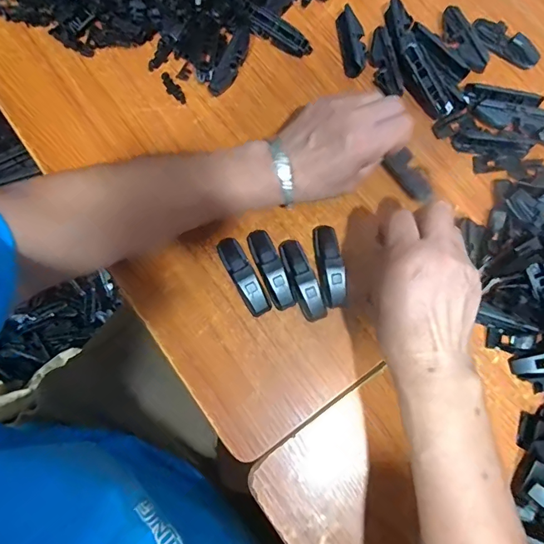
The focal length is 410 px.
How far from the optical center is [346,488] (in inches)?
13.70

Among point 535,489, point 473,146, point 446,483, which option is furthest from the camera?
point 473,146

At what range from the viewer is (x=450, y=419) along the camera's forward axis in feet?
0.862

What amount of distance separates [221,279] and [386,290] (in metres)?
0.157

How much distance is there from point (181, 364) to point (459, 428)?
0.225 m

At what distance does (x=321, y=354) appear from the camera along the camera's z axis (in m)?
0.368

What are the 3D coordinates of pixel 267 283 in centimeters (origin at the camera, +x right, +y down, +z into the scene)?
(-0.4, 1.1, 36.4)

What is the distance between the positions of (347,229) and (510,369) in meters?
0.191

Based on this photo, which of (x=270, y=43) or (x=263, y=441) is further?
(x=270, y=43)

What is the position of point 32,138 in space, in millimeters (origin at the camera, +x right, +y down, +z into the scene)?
(-233, -129, 401)

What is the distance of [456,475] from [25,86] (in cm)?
49.8

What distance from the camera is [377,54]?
1.360 feet

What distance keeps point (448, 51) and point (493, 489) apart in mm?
399

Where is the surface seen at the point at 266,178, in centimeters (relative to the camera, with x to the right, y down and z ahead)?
(-0.5, -7.6, 33.6)

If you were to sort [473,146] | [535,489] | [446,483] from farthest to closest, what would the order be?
[473,146] → [535,489] → [446,483]

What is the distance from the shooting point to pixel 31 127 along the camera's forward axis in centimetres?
39.9

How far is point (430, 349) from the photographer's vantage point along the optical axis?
0.277 meters

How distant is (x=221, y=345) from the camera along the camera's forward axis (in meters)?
0.369

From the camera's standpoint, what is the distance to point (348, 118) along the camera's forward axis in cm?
32.7

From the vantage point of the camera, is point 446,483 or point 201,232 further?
point 201,232

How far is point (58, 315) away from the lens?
0.861 metres

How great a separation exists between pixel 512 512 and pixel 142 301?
0.316 meters

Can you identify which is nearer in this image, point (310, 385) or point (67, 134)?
point (310, 385)
